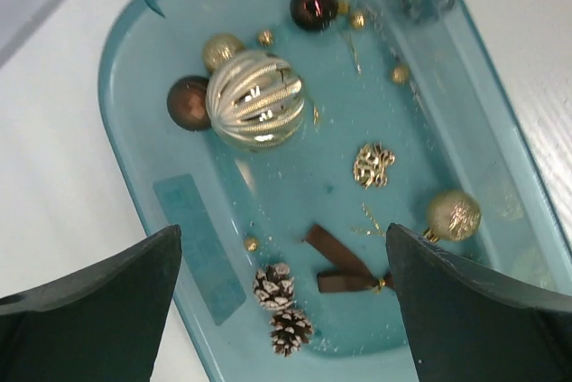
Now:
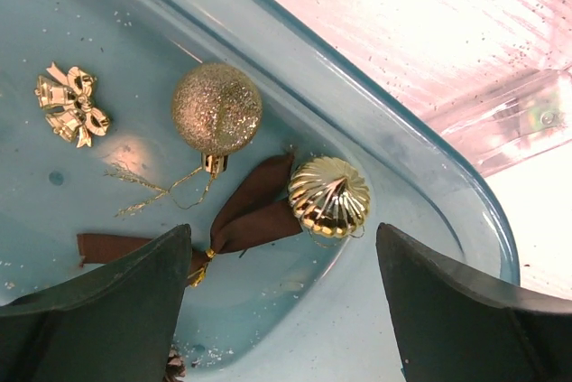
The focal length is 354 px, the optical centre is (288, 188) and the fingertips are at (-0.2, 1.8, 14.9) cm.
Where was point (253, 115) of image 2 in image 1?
[471, 231]
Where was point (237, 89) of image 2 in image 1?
[474, 215]
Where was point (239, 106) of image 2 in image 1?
[469, 222]
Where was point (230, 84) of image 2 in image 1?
[473, 210]
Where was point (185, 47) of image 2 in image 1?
[453, 180]
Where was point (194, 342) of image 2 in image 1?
[319, 327]
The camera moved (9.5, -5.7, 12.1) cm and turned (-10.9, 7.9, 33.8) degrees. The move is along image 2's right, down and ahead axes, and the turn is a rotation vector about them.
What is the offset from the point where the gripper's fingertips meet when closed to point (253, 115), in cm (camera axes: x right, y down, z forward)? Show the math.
Match in image 1: (471, 231)
Lens distortion: small
Corrected for the turn = (471, 231) rotated by (10.9, -7.9, -33.8) degrees = (393, 75)
Shift in x = 393 - 253 = 140 px
Pixels from centre = 393 - 288 = 105 px
Depth = (focal length × move right - pixels from centre × move ahead) / shift = (354 × 9.5 - 105 × 12.1) / 140 = (3363 - 1270.5) / 140 = 2092.5 / 140 = 14.9 cm
Right of the camera = (x - centre x) × depth / focal length = (253 - 288) × 14.9 / 354 = -1.5 cm
Down from the camera = (y - centre y) × depth / focal length = (115 - 188) × 14.9 / 354 = -3.1 cm
From the fingertips = (right, down, depth) - fingertips = (-1.5, -3.1, 14.9) - (-0.2, 1.8, 14.9) = (-1.3, -4.9, 0.0) cm
Between the fingers? no
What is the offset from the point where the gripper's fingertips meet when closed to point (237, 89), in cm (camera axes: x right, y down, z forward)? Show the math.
Match in image 1: (474, 215)
Lens distortion: small
Corrected for the turn = (474, 215) rotated by (10.9, -7.9, -33.8) degrees = (388, 60)
Shift in x = 388 - 237 = 151 px
Pixels from centre = 388 - 288 = 100 px
Depth = (focal length × move right - pixels from centre × move ahead) / shift = (354 × 9.5 - 100 × 12.1) / 151 = (3363 - 1210) / 151 = 2153 / 151 = 14.3 cm
Right of the camera = (x - centre x) × depth / focal length = (237 - 288) × 14.3 / 354 = -2.1 cm
Down from the camera = (y - centre y) × depth / focal length = (89 - 188) × 14.3 / 354 = -4.0 cm
From the fingertips = (right, down, depth) - fingertips = (-2.1, -4.0, 14.3) - (-0.2, 1.8, 14.9) = (-1.9, -5.8, -0.6) cm
Between the fingers? no
